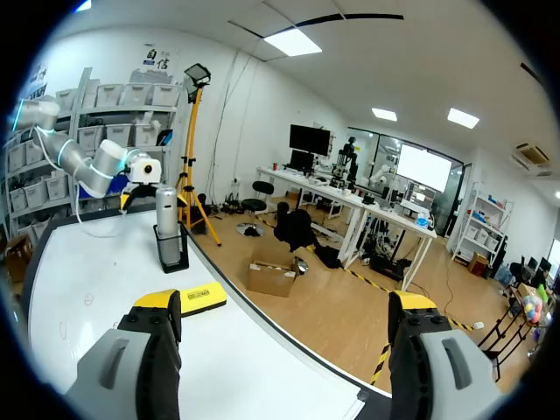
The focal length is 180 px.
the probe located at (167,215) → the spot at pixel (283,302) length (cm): 123.2
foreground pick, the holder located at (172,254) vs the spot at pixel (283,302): holder located at (172,254)
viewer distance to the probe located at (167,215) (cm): 33.0
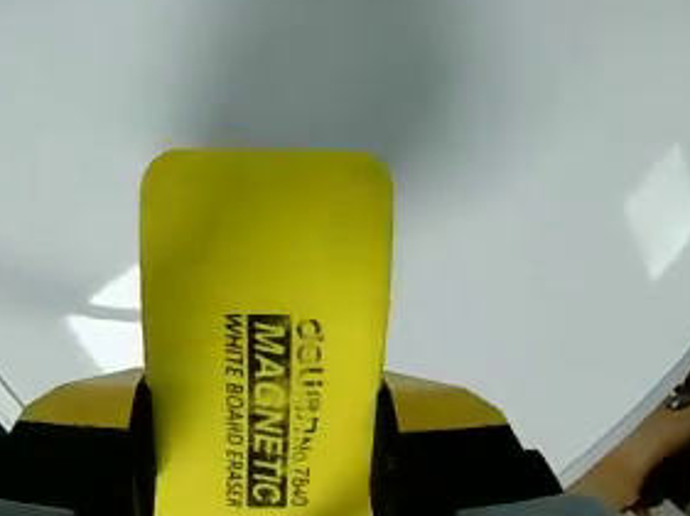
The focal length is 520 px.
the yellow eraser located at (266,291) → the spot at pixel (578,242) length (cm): 17.7
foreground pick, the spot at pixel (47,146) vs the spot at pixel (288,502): spot at pixel (288,502)
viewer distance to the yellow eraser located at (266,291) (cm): 9.1
